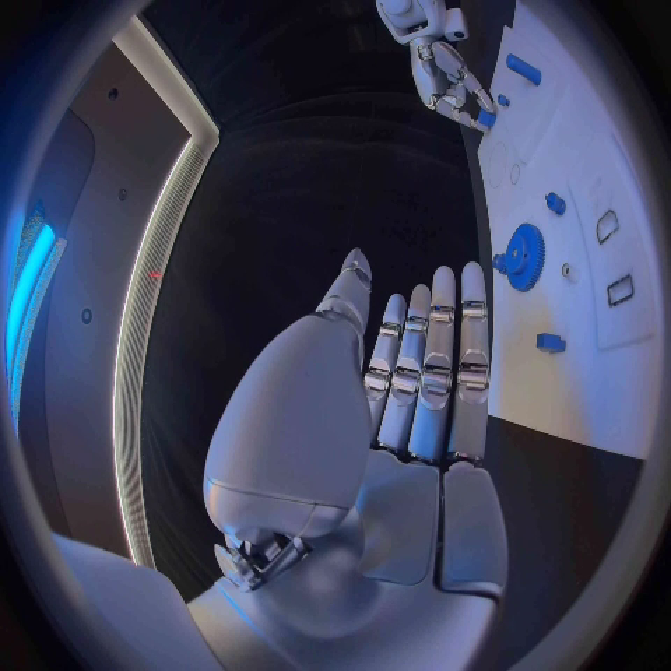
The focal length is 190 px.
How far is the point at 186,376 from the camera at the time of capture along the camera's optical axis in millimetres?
664

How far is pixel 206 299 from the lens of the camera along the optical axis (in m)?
0.673

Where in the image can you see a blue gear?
(524, 255)

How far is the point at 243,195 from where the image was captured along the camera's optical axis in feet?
2.270

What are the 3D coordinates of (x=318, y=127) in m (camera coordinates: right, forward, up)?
(-0.094, 0.650, 0.740)

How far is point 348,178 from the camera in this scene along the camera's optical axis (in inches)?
22.51

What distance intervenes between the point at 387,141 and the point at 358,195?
0.805 ft

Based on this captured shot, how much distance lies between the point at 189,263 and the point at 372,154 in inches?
35.56

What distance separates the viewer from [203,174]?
840 millimetres

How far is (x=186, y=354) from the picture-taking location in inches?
26.58

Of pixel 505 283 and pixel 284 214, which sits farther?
pixel 284 214

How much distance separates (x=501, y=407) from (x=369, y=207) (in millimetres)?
540

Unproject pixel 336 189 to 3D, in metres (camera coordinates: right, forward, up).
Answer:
(-0.011, 0.578, 0.400)

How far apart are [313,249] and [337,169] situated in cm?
27.4

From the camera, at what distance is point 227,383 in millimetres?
605

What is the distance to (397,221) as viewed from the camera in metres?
0.509

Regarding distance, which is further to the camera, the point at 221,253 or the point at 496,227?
the point at 221,253
